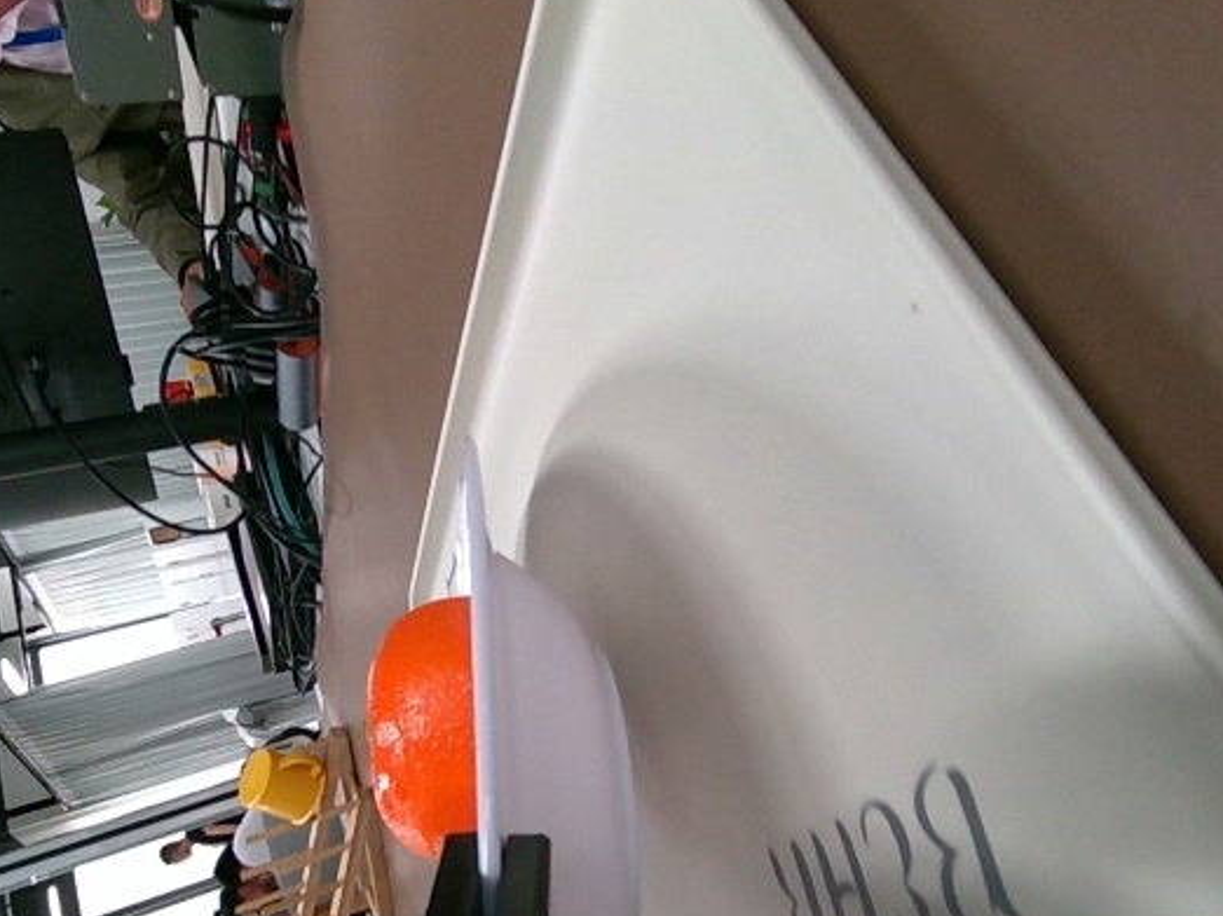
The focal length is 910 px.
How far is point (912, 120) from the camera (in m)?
0.135
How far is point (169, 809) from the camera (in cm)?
126.9
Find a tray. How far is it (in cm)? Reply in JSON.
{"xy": [837, 572], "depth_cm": 17.1}
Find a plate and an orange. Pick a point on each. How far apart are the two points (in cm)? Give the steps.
Plate: at (565, 692), depth ≈ 18.1 cm
Orange: at (425, 722), depth ≈ 21.2 cm
Offset across the image ≈ 3.5 cm
Depth offset = 21.2 − 18.1 = 3.1 cm
Straight-line distance = √(offset across the image² + depth offset²) = √(3.5² + 3.1²) = 4.7 cm
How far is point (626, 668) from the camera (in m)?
0.271
